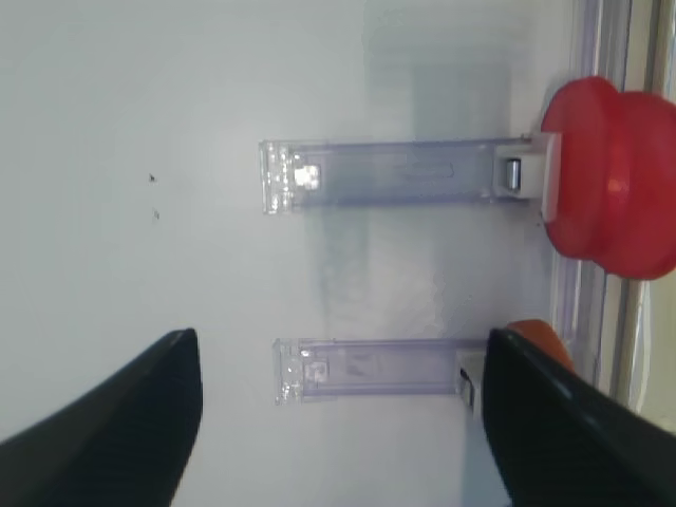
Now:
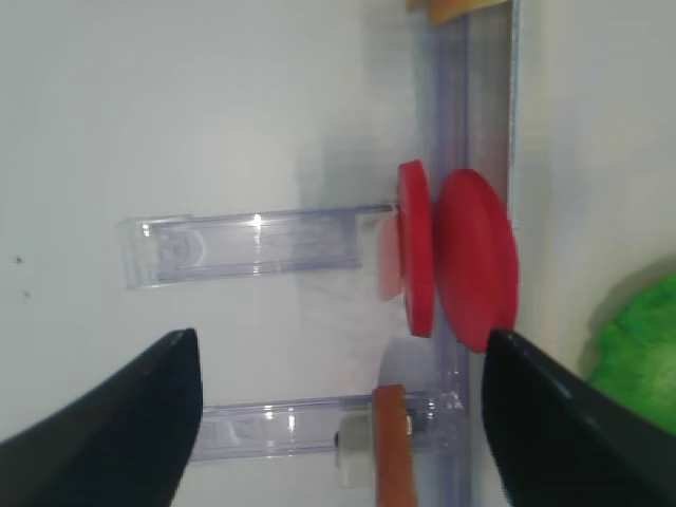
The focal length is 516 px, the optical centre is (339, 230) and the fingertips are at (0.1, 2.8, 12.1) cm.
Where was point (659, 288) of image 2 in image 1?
out of view
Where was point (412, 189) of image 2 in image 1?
[604, 104]
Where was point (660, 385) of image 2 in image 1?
out of view
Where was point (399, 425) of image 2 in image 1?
[560, 350]
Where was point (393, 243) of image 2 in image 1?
[557, 166]
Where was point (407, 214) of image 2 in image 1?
[592, 132]
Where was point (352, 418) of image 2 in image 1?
[470, 358]
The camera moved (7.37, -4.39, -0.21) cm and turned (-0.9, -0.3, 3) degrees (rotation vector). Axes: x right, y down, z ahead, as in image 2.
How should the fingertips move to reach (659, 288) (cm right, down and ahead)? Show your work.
Same point in image 1: out of view, so can't triangulate
Estimated depth ≈ 26.0 cm
Right of the camera ≈ 15.9 cm
Down from the camera ≈ 2.9 cm
Offset = (right, down, depth) − fingertips = (15.9, 2.9, 26.0) − (0.1, 2.8, 12.1) = (15.8, 0.1, 13.9) cm
Is that point where the fingertips would close? no
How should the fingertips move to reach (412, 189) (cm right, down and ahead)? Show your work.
Same point in image 1: (604, 104)
Lens distortion: small
With the camera's turn undone = (604, 104) rotated by (0.9, 0.3, -3) degrees = (601, 81)
Shift in x = 601 − 412 = 189 px
Pixels from centre = 601 − 339 = 262 px
Depth = (focal length × move right − pixels from centre × move ahead) ÷ shift = (516 × 7.37 − 262 × (-0.21)) ÷ 189 = (3802.92 − (-55.02)) ÷ 189 = 3857.94 ÷ 189 = 20.4 cm
Right of the camera = (x − centre x) × depth ÷ focal length = (412 − 339) × 20.4 ÷ 516 = 2.9 cm
Down from the camera = (y − centre y) × depth ÷ focal length = (189 − 230) × 20.4 ÷ 516 = -1.6 cm
Offset = (right, down, depth) − fingertips = (2.9, -1.6, 20.4) − (0.1, 2.8, 12.1) = (2.8, -4.4, 8.3) cm
Is that point where the fingertips would close? no
